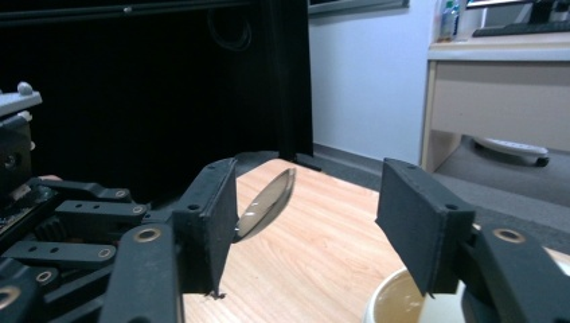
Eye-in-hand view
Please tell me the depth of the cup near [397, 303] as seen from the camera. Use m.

roughly 0.219 m

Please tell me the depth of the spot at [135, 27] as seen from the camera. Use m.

roughly 1.374 m

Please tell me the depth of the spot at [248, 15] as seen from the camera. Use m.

roughly 1.680 m

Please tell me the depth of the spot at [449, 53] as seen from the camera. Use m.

roughly 1.288 m

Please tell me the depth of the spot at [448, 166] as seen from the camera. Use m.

roughly 1.745 m

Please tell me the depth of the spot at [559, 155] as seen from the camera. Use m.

roughly 1.672 m

